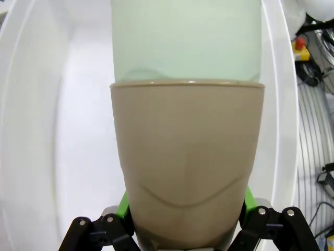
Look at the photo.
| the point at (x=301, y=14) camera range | 348 millimeters |
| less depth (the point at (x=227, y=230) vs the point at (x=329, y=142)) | the point at (x=227, y=230) |
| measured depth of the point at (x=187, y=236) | 83 millimeters |
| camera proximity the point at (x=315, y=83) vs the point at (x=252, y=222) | the point at (x=252, y=222) |
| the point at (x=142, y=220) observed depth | 89 millimeters |
